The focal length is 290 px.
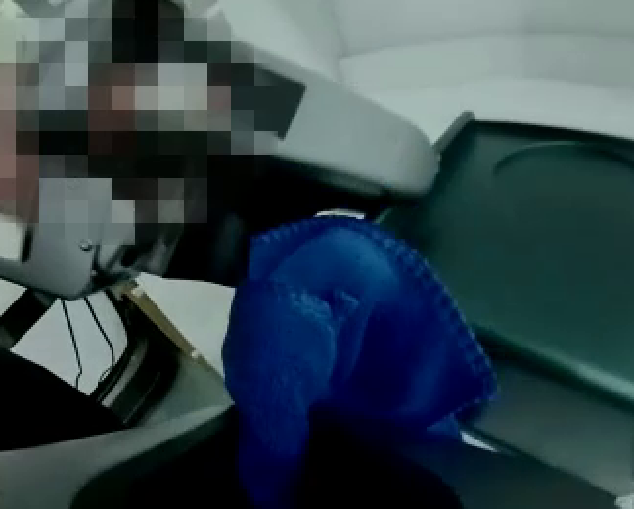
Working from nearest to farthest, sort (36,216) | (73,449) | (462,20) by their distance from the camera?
(73,449) → (36,216) → (462,20)

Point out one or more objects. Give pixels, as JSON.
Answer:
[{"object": "cloth", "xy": [345, 325]}]

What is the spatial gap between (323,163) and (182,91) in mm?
48

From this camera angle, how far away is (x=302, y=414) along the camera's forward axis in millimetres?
79

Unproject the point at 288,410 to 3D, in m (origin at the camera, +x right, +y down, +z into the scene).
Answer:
(-0.007, 0.044, 0.078)

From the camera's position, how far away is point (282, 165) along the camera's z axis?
0.09 metres

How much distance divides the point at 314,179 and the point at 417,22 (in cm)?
60.1

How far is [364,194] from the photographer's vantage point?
10.2 centimetres

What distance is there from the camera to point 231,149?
8.3 cm

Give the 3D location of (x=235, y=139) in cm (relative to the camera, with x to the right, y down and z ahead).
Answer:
(-2.4, -3.4, 8.2)

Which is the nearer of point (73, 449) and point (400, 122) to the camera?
point (73, 449)

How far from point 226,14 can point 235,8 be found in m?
0.02

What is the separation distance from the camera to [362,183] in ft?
0.32

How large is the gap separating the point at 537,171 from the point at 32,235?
202 mm

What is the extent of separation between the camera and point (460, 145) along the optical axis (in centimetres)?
14.8

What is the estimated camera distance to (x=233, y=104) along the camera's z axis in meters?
0.08

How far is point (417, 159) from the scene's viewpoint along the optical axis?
0.10 m

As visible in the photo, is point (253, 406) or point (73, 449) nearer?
point (73, 449)
